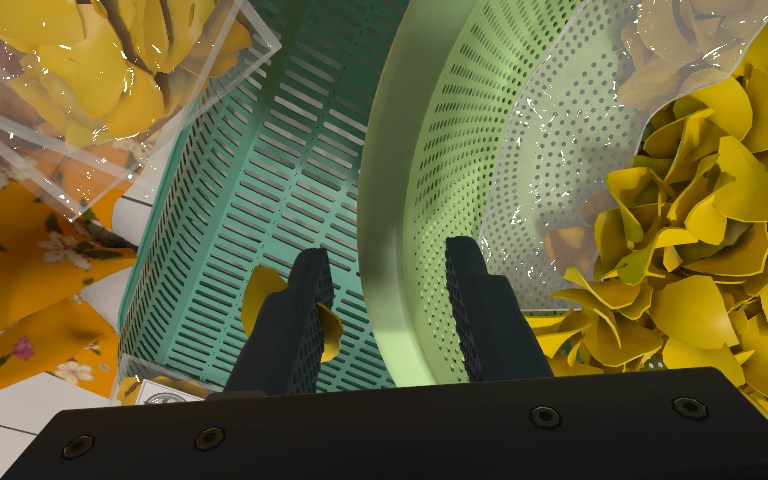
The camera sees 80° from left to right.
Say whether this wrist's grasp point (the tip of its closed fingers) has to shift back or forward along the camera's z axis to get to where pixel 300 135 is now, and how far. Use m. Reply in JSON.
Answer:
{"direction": "forward", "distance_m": 0.079}

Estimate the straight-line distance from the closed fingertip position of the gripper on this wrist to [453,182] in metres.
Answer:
0.07

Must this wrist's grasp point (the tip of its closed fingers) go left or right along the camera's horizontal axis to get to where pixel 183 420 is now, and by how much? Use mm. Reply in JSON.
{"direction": "left", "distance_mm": 34}

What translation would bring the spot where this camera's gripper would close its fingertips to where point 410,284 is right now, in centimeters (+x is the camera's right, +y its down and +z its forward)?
(0.9, 0.7, 0.9)

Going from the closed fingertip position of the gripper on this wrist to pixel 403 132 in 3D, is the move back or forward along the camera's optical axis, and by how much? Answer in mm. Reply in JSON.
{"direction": "back", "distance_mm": 24}

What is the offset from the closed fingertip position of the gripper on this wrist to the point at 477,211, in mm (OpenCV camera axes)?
(48, -25, 77)

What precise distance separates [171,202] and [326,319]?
21.4 centimetres

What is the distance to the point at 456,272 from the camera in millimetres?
135

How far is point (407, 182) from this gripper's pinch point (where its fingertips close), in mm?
33

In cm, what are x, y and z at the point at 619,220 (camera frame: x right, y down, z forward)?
(11.5, -1.0, 22.2)

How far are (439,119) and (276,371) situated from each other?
0.347 ft

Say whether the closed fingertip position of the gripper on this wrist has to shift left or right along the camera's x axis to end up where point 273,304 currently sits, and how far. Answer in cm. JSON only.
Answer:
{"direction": "left", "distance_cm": 3.2}

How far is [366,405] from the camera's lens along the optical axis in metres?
0.07

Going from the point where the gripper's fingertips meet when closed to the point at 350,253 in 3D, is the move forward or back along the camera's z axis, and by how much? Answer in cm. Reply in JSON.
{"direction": "forward", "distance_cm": 10.9}

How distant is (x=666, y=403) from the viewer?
0.07 m

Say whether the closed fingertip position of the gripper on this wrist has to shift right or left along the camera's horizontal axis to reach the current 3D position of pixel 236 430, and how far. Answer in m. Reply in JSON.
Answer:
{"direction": "left", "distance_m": 0.024}

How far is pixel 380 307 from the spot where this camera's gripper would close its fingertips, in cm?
1.6

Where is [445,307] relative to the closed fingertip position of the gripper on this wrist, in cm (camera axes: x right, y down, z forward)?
(2.7, 2.1, 4.5)

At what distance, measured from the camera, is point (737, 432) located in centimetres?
6.2
